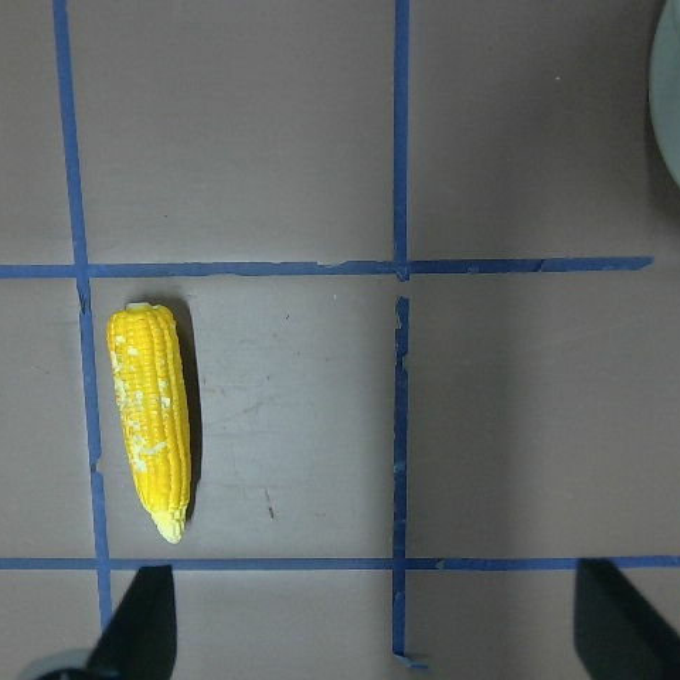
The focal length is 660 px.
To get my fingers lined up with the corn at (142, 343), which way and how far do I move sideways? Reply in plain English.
Measured left/right from the fingertips, the corn at (142, 343) sits 13.6 centimetres left.
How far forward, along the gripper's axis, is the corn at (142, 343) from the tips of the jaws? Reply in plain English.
Looking down the gripper's axis, the fingertips are behind the corn at (142, 343) by 29.7 centimetres.
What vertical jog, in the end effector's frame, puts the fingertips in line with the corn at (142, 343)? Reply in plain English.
In the wrist view, the vertical jog that puts the tool tip in line with the corn at (142, 343) is 2.3 centimetres up.
